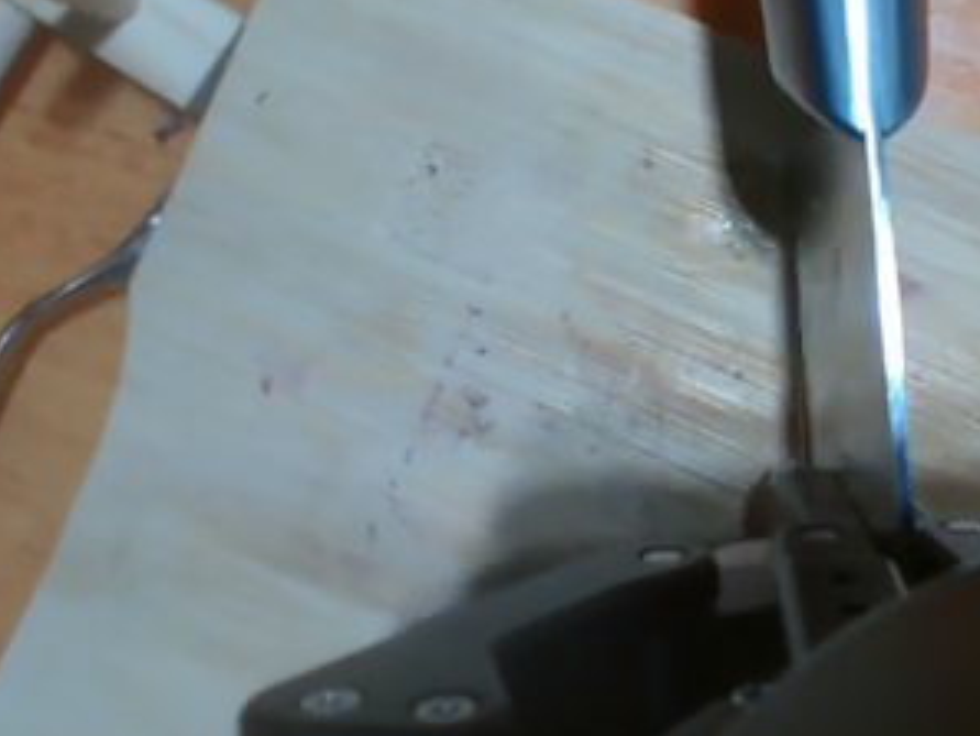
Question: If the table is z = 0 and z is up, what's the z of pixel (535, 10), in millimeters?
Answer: Its height is 18 mm.

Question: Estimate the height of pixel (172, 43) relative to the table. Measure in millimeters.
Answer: It's 19 mm up.

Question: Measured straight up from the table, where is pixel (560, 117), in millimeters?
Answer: Its height is 18 mm.

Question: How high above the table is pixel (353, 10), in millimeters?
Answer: Its height is 19 mm.

